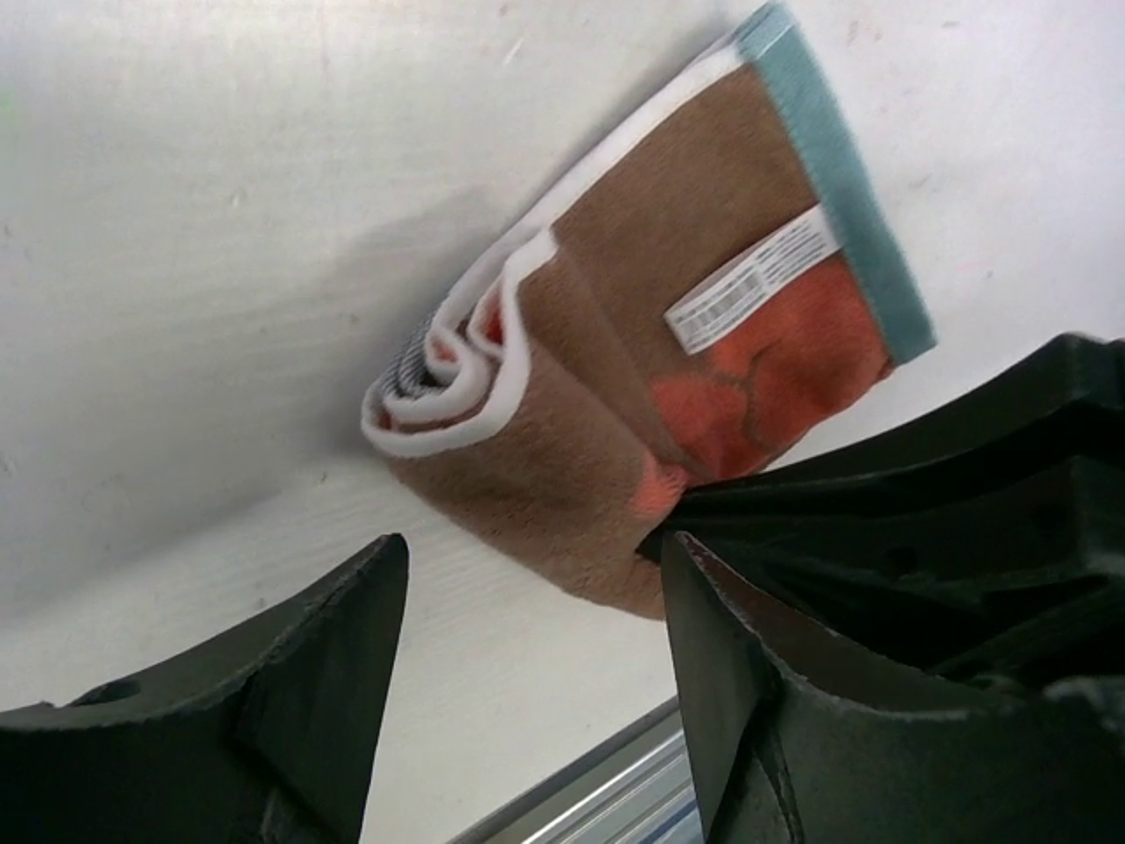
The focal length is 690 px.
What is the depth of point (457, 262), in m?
0.172
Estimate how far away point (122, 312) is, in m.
0.133
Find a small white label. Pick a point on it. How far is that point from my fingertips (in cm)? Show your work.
Where the fingertips would meet: at (536, 541), depth ≈ 14.8 cm
Small white label: at (725, 299), depth ≈ 20.3 cm
Ahead = object depth − fingertip depth = 20.3 − 14.8 = 5.5 cm
Right of the fingertips ≈ 5.3 cm
Down from the fingertips ≈ -6.2 cm
Distance = √(ahead² + right² + down²) = √(5.5² + 5.3² + (-6.2)²) = 9.8 cm
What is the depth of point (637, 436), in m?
0.188
